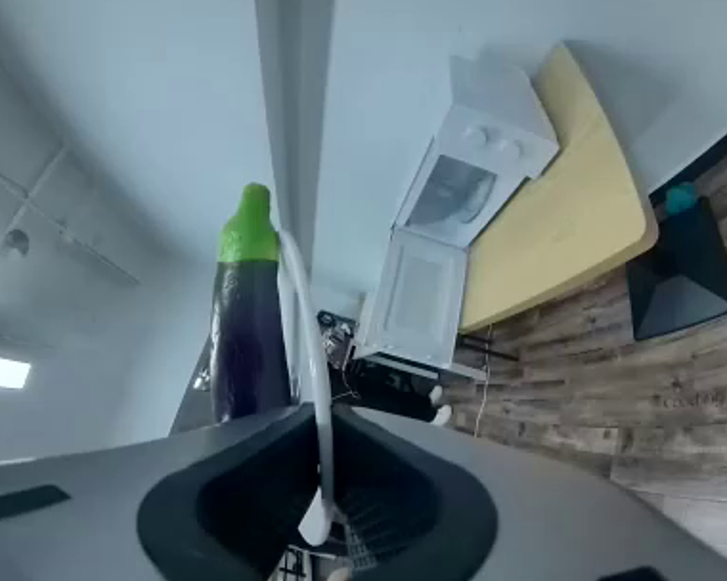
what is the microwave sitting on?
the light yellow table
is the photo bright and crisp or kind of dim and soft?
it's a bit dim and soft, with a cool bluish tint.
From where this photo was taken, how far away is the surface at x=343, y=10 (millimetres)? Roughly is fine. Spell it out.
Five hundred ninety-two millimetres
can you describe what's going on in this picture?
it's a tilted wide-angle view of a room with pale walls and a wood-look floor. a purple and green eggplant-shaped object is close to the camera near the gripper, along with a curved white piece. farther back, a white microwave with its door open sits on a light yellow table.
